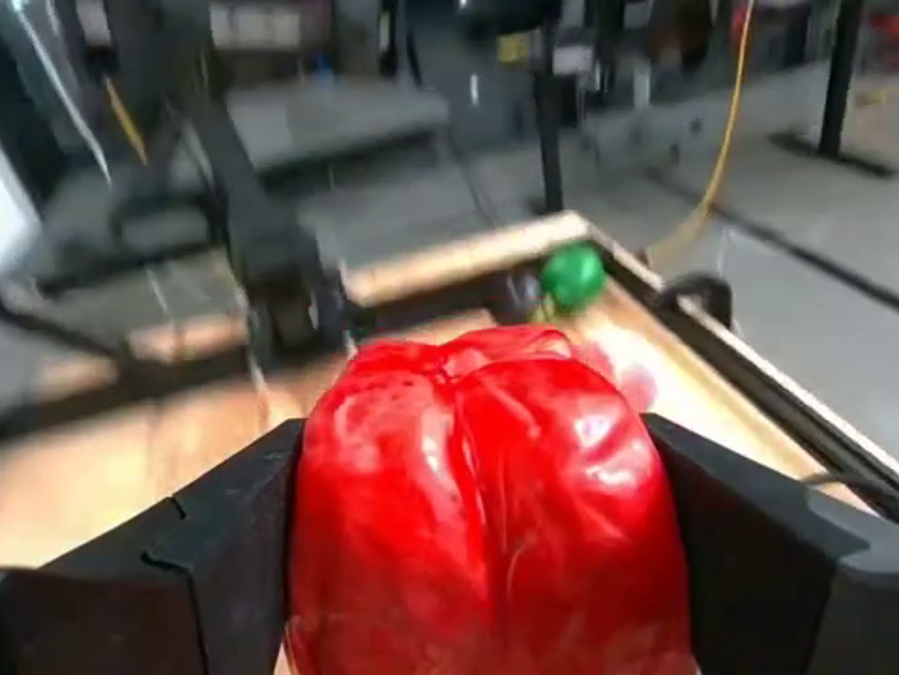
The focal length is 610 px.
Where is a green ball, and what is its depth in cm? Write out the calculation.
Location: (575, 272)
Edge pixels: (545, 291), (602, 263)
Size in the image = sqrt((602 - 545)**2 + (291 - 263)**2) = 64 px
Real size ~ 6.8 cm
Distance = focal length * real size / size in the image = 610 * 6.8 / 64 = 64.8 cm
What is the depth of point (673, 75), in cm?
352.3
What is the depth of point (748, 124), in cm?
349.4
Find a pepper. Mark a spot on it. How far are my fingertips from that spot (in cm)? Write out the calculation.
Where the fingertips would meet: pixel (477, 440), depth ~ 10.9 cm
Pepper: pixel (487, 559), depth ~ 7.9 cm
Forward = object depth - fingertip depth = 7.9 - 10.9 = -3.0 cm
Right of the fingertips ~ -0.1 cm
Down from the fingertips ~ 1.0 cm
Distance = sqrt(forward**2 + right**2 + down**2) = sqrt((-3.0)**2 + (-0.1)**2 + 1.0**2) = 3.2 cm
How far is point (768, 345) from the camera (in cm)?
185.4
